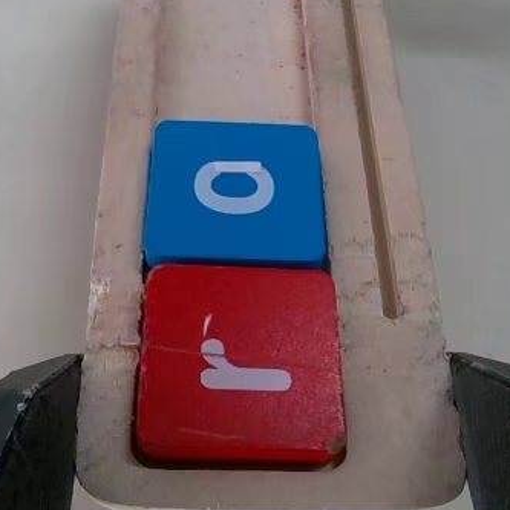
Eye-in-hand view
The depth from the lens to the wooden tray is 0.134 m.
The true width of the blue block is 0.031 m.
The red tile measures 0.031 m across.
